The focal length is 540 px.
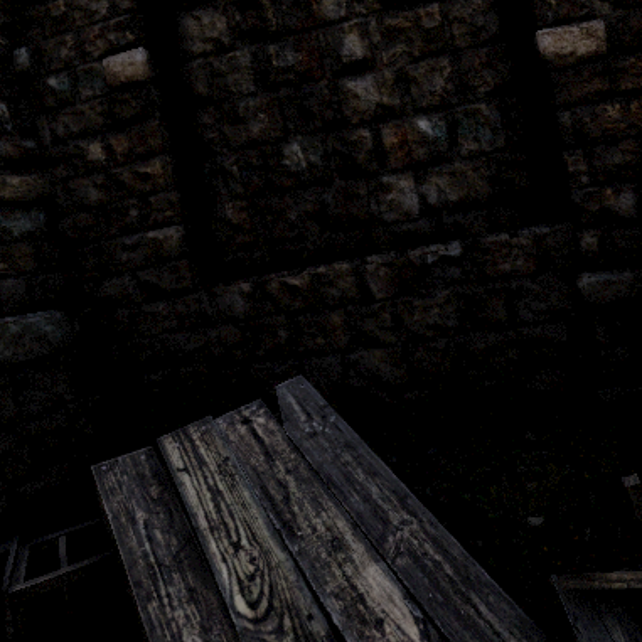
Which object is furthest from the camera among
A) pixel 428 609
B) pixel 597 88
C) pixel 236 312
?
pixel 236 312

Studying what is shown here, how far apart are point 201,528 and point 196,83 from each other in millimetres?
3996

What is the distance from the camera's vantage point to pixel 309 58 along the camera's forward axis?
190 inches

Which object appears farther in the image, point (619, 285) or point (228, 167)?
point (228, 167)

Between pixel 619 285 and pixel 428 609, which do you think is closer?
pixel 428 609

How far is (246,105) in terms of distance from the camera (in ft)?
16.5

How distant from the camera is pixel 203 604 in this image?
284cm

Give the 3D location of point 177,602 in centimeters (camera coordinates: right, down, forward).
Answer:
(-68, 134, 285)

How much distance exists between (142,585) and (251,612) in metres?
0.59

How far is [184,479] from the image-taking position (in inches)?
134

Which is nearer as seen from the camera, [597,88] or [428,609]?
[428,609]

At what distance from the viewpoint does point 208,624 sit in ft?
9.04

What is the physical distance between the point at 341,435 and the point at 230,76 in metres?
3.55

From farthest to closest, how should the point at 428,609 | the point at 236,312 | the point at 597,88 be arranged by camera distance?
the point at 236,312, the point at 597,88, the point at 428,609

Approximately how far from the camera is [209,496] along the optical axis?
129 inches

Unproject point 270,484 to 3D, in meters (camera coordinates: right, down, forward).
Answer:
(-0.28, 0.93, 3.31)

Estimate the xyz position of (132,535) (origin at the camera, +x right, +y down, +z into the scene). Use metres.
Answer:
(-1.01, 1.14, 3.17)

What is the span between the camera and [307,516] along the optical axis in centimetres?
312

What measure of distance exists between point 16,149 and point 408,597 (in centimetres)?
506

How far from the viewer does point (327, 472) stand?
3.31 m

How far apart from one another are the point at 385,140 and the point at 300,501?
319 cm

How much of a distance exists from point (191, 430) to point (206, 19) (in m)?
3.82

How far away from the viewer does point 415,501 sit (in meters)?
3.13
